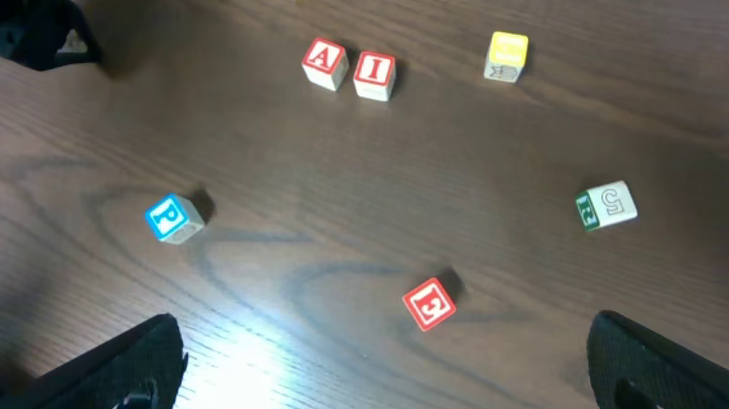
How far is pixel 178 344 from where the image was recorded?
0.10 metres

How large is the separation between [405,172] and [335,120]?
8.2 cm

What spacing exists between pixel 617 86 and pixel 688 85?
0.203ft

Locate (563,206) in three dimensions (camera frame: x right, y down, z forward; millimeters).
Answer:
(169, 2, 348)

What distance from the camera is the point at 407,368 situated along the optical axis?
33.6 cm

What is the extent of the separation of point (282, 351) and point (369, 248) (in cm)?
11.0

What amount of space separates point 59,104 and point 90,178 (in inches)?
3.52

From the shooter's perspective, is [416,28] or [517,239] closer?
[517,239]

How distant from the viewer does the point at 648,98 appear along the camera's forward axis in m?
0.36

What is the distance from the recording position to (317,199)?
14.68 inches

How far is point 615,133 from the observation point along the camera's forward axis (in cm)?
35.6

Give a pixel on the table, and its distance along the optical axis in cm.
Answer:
[383,349], 34.1 cm

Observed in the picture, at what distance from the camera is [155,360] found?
0.09 meters

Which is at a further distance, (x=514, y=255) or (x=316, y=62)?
(x=316, y=62)

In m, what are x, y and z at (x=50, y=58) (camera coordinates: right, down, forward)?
(-0.266, -0.124, 0.357)

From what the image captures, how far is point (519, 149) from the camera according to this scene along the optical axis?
0.36m

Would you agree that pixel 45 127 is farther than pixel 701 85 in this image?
Yes

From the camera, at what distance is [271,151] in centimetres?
38.7
